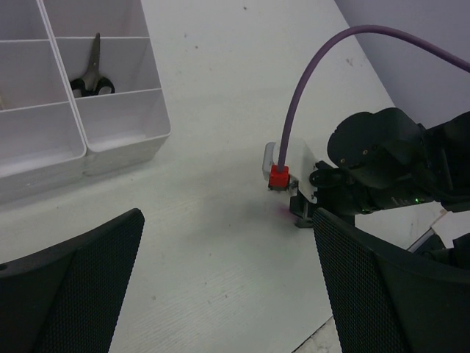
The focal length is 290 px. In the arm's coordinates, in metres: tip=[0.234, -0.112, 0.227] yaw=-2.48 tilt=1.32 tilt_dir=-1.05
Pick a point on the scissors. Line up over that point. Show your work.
Scissors: at (92, 82)
Spot straight below the gripper: (140, 274)
Offset right in the picture ≈ -0.092 m
Offset up in the picture ≈ 0.199 m
Picture right, in the arm's axes = (cos(yaw), sin(yaw)) = (cos(-2.48), sin(-2.48)) = (-0.789, -0.614)
Picture up, in the arm's axes = (-sin(yaw), cos(yaw)) = (0.614, -0.789)
Move = offset right * picture right + offset up * picture up = -0.092 * (-0.789, -0.614) + 0.199 * (0.614, -0.789) = (0.195, -0.101) m
New position = tip + move = (0.234, -0.112) + (0.195, -0.101) = (0.429, -0.213) m
Length of the move = sqrt(0.195^2 + (-0.101)^2) = 0.220 m
Lined up to begin with (within 0.02 m)? 0.220 >= 0.02, so no
